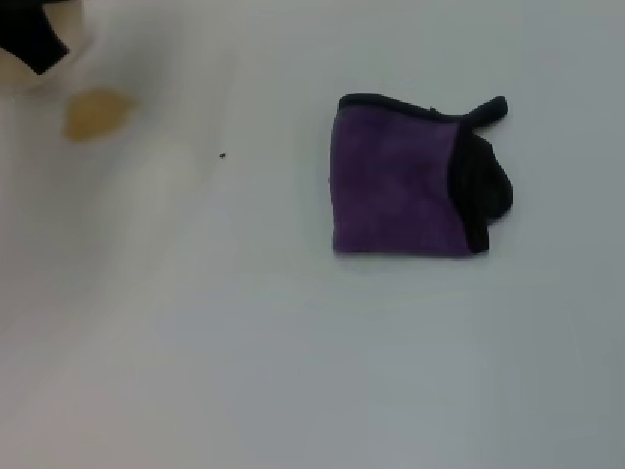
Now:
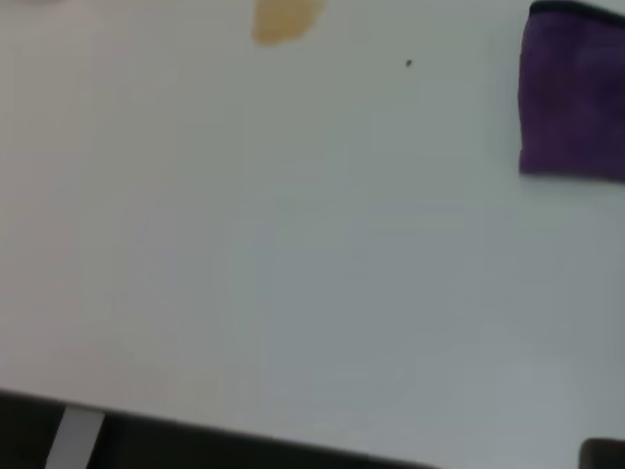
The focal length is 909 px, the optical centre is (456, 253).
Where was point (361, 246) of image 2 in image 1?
[176, 327]
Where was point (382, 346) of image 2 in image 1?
[198, 424]
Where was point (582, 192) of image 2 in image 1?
[394, 266]
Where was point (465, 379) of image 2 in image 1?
[284, 449]
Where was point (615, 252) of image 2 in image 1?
[426, 319]
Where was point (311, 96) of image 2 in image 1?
[124, 188]
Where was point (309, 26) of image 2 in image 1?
[123, 124]
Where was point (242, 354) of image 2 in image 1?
[46, 442]
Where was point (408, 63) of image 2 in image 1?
[221, 156]
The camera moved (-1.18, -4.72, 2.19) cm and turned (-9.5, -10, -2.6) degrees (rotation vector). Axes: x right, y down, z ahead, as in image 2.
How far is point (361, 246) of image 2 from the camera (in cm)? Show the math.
In image 1: (176, 327)
Lens distortion: small
Without the rotation = (176, 327) rotated by (9.5, 10, 2.6) degrees = (343, 167)
Parallax in y = 167 - 246 = -79 px
Pixels from centre = 167 - 253 = -86 px
Depth = (focal length * move down - pixels from centre * move ahead) / parallax = (909 * (-4.72) - (-86) * 2.19) / (-79) = (-4290.48 - (-188.34)) / (-79) = -4102.14 / (-79) = 51.9 cm
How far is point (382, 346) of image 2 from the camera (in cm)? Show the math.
In image 1: (198, 424)
Lens distortion: small
Without the rotation = (198, 424) rotated by (9.5, 10, 2.6) degrees = (362, 260)
Parallax in y = 260 - 346 = -86 px
Pixels from centre = 260 - 253 = 7 px
Depth = (focal length * move down - pixels from centre * move ahead) / parallax = (909 * (-4.72) - 7 * 2.19) / (-86) = (-4290.48 - 15.33) / (-86) = -4305.81 / (-86) = 50.1 cm
